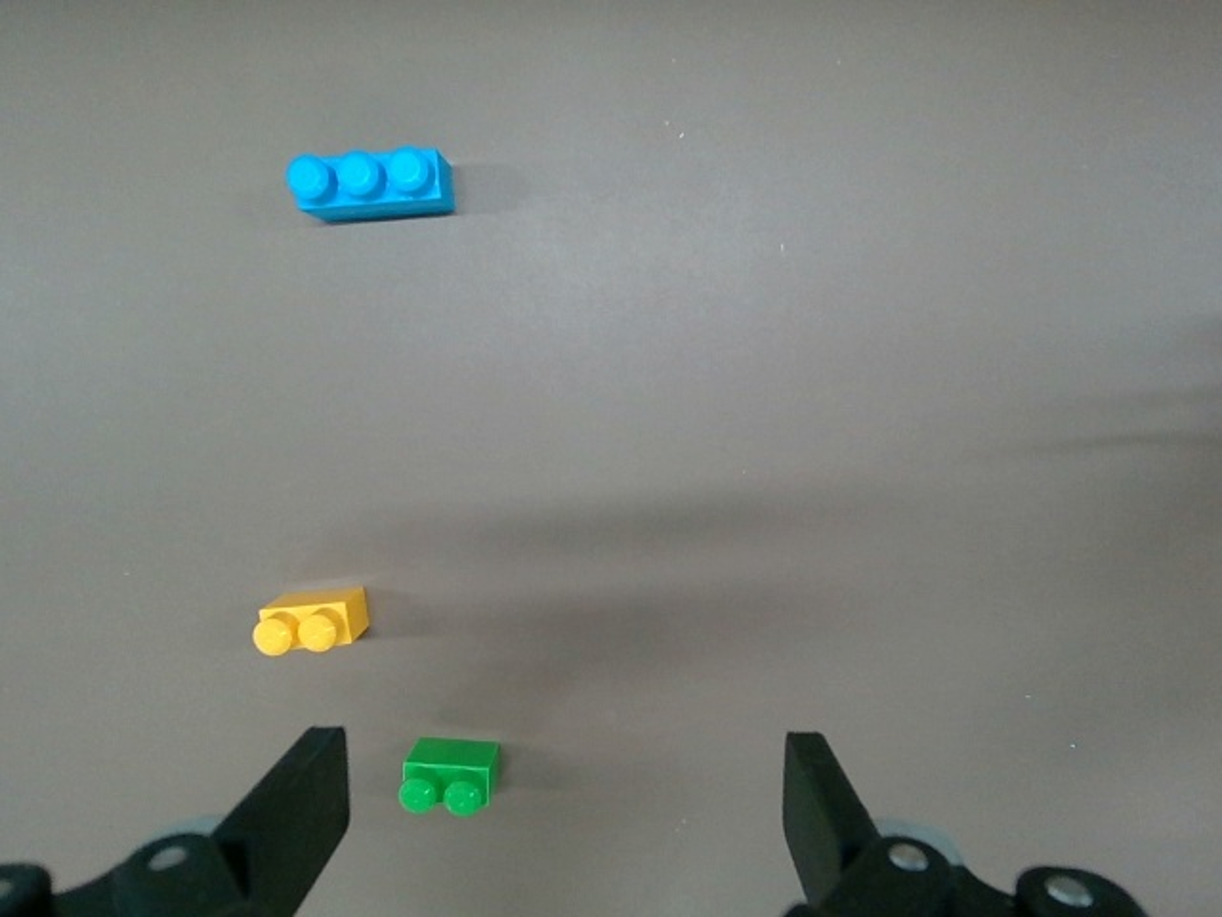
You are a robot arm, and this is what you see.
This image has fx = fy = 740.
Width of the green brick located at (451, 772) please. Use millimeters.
65 millimeters
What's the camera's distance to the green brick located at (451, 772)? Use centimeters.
52.6 centimeters
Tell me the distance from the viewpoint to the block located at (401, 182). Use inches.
18.1 inches
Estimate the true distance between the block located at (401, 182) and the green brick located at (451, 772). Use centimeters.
40.2 centimeters
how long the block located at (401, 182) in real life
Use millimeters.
99 millimeters
